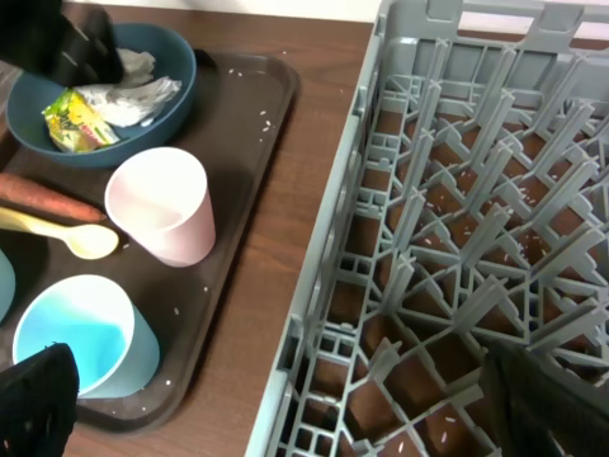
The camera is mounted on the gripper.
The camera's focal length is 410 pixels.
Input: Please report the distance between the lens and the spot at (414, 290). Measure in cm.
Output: 32.5 centimeters.
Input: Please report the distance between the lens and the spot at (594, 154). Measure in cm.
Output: 39.0 centimeters.
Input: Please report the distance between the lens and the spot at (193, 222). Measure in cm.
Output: 29.5 centimeters.
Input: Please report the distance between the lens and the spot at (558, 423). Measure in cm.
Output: 7.5 centimeters.
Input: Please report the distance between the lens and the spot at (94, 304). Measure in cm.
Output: 28.2 centimeters.
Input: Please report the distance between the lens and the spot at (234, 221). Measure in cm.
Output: 37.7 centimeters.
